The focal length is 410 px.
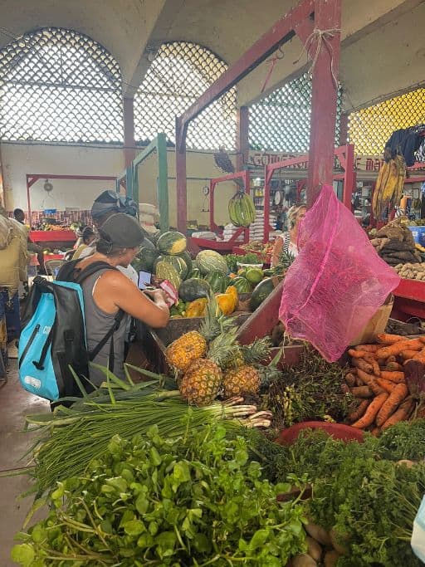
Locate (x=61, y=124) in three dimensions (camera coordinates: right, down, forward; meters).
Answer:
(-4.38, -4.61, 11.99)

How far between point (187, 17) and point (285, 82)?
3242 mm

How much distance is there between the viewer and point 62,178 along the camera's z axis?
11203 millimetres

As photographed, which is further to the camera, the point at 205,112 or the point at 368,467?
the point at 205,112

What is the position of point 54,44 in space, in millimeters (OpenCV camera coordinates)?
(-4466, -6752, 11711)

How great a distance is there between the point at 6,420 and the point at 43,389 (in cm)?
174

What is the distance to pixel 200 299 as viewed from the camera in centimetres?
334

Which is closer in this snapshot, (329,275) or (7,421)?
(329,275)

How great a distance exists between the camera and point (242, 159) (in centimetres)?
1313

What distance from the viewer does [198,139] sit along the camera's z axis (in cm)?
1326

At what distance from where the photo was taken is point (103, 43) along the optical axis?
11.9 m

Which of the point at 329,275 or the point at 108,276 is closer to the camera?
the point at 329,275

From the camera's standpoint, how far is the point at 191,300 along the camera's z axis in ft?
11.3

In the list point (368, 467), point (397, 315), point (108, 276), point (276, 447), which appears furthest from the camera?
point (397, 315)

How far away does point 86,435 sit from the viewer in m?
1.53

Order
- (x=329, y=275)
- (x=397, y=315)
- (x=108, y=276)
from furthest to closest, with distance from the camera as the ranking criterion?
1. (x=397, y=315)
2. (x=108, y=276)
3. (x=329, y=275)

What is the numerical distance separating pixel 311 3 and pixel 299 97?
1264cm

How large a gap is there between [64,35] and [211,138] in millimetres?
5033

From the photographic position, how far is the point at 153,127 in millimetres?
12750

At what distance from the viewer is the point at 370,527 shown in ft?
3.21

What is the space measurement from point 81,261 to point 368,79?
1263 cm

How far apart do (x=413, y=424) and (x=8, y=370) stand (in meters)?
4.84

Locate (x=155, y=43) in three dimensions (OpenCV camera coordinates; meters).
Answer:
(-1.11, -4.69, 8.11)
